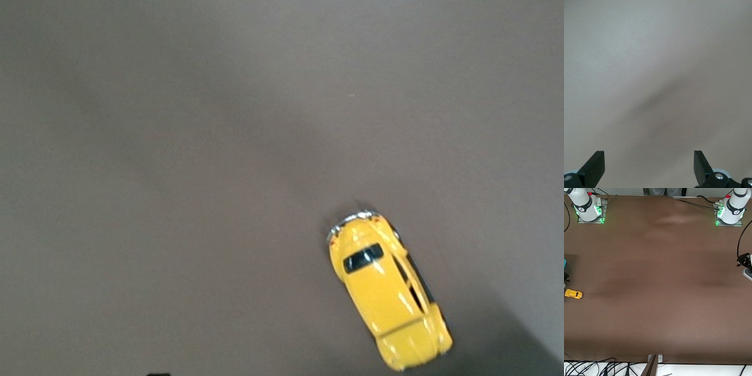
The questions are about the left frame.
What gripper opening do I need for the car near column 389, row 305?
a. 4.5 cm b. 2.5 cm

a

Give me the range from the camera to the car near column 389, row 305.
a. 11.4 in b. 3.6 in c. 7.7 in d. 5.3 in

a

